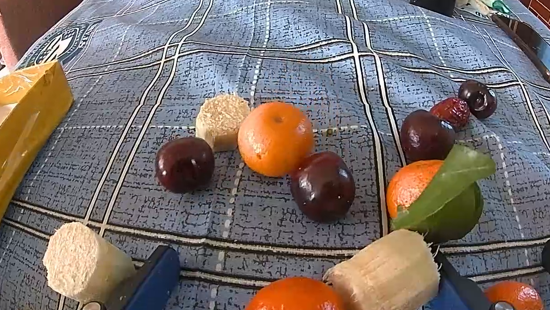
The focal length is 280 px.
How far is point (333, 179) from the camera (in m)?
0.111
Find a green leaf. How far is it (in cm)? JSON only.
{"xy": [449, 192], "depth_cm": 8.6}
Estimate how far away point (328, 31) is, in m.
0.204
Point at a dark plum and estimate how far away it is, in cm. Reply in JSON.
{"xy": [426, 137], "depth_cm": 12.9}
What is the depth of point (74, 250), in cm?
7.8
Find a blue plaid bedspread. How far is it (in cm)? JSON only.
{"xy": [311, 34], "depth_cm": 20.3}
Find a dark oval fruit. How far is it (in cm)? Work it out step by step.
Pixel: (323, 183)
Endpoints: (304, 159), (342, 216)
Size in pixels = √((342 - 304)² + (216 - 159)²) = 69 px
Physical size ≈ 2.8 cm
Depth = focal length × physical size / size in pixels = 280 × 2.8 / 69 = 11.4 cm
